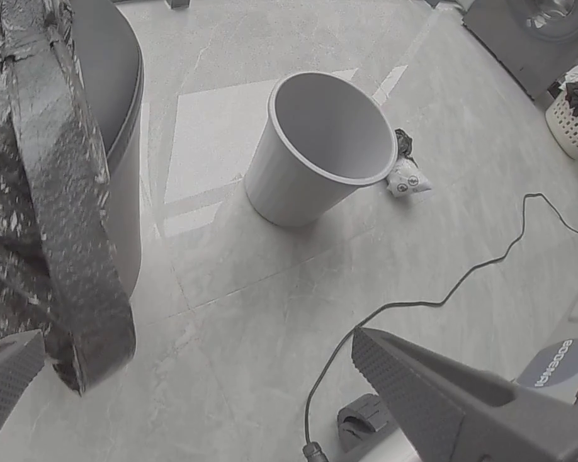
- measured depth of the spot at (123, 102): 15.8 cm.
- measured depth of the spot at (228, 373): 54.5 cm.
- the spot at (46, 377) range from camera: 41.8 cm.
- distance between the spot at (228, 373) and the spot at (123, 102): 50.2 cm.
- z offset the spot at (490, 107) from the spot at (322, 236): 55.8 cm.
- estimated 3D distance, the spot at (434, 33) to the spot at (490, 107): 46.5 cm.
- the spot at (215, 206) distance from lens: 64.2 cm.
- the spot at (434, 33) distance from lens: 139.6 cm.
